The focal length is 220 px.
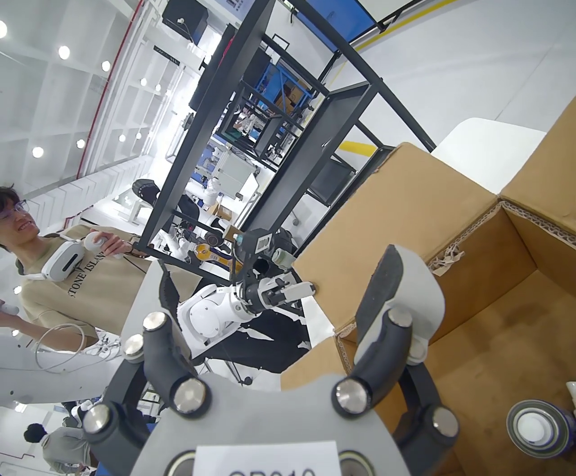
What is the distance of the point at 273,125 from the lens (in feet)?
5.213

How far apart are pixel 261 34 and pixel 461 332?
2.950 feet

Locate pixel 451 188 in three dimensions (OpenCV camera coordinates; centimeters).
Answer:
(16.9, -5.2, 21.3)

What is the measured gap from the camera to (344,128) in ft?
1.987

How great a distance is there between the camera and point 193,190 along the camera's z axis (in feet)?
4.769

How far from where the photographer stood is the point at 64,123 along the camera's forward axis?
335.5cm

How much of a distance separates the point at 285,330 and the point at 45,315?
0.951 metres

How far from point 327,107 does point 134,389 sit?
973mm

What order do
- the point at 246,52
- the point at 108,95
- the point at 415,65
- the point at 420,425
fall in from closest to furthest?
the point at 420,425 → the point at 246,52 → the point at 415,65 → the point at 108,95

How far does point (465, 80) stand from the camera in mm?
1231

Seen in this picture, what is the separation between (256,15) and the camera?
1.552ft

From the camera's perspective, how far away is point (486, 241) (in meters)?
0.218

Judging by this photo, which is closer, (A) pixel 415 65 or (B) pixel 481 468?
(B) pixel 481 468

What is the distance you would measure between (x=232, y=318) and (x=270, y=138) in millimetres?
1381

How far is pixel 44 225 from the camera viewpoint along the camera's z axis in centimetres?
310.9

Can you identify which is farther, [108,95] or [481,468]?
[108,95]

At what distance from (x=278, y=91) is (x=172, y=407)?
3.886 meters

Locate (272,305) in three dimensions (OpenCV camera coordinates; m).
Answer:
(-0.019, 0.104, 0.347)

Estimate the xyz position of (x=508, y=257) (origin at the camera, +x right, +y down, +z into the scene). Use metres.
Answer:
(0.257, 0.019, 0.236)

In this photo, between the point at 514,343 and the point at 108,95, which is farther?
the point at 108,95

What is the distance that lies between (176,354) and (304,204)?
2097mm

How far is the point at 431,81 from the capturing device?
1.468 m

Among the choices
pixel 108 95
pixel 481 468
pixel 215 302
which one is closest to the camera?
pixel 481 468
